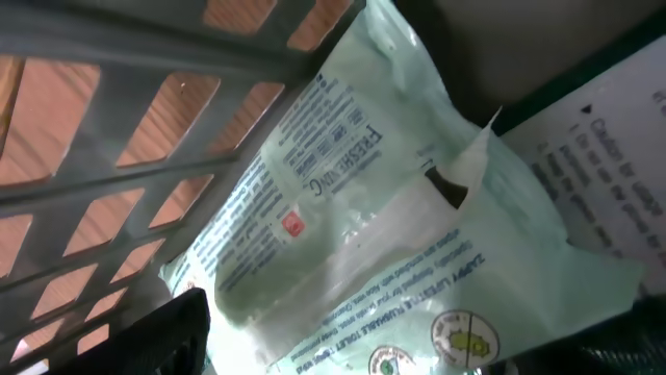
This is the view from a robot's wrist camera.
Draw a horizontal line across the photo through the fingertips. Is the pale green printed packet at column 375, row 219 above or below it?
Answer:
Above.
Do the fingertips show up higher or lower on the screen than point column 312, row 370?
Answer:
Higher.
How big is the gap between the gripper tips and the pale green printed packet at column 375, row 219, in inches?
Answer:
1.4 inches.
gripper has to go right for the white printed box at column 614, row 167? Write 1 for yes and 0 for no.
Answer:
1
